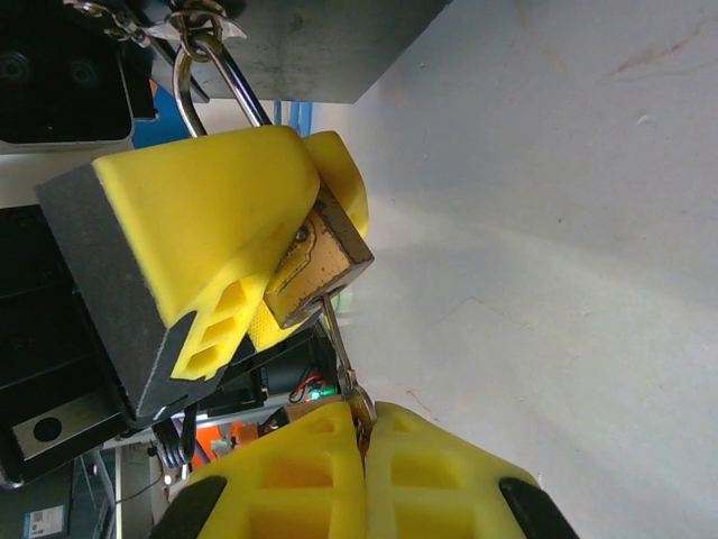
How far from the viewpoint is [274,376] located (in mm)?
457

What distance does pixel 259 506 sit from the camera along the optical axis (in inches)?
2.31

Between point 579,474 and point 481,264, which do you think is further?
point 481,264

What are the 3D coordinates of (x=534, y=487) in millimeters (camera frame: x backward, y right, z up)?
(-61, 25, -31)

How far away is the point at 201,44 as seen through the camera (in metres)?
0.11

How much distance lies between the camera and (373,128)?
0.805 ft

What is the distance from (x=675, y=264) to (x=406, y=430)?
0.06 m

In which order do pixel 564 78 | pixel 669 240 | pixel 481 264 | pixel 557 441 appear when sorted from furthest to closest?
pixel 481 264, pixel 557 441, pixel 564 78, pixel 669 240

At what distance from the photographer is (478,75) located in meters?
0.14

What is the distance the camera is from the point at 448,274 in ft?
0.59

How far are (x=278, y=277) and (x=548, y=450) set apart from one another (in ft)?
0.32

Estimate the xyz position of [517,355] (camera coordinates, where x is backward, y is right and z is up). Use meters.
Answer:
(-0.140, 0.051, -0.027)

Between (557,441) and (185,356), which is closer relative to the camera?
(185,356)

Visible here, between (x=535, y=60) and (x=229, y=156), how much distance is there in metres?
0.09

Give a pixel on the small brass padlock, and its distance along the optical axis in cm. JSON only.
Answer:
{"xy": [325, 258], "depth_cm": 8.8}

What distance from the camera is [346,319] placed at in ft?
1.24

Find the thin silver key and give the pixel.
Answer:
(340, 348)

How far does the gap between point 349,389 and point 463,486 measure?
0.03 m

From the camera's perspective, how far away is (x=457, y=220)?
16.7 centimetres
